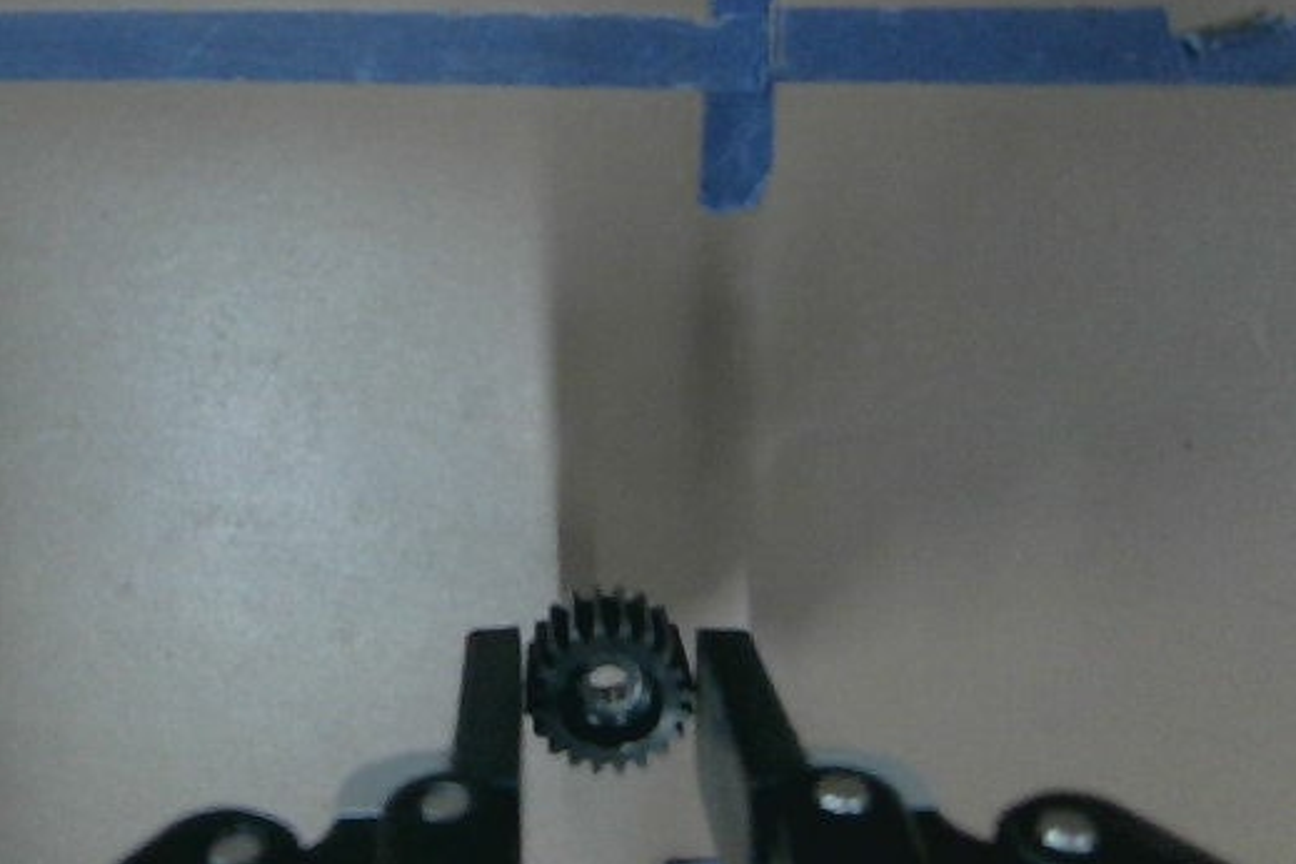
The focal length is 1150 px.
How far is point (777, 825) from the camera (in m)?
0.11
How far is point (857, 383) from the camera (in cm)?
16.4
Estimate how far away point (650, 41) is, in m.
0.16
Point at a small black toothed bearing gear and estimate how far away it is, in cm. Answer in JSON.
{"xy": [608, 665], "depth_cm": 15.0}
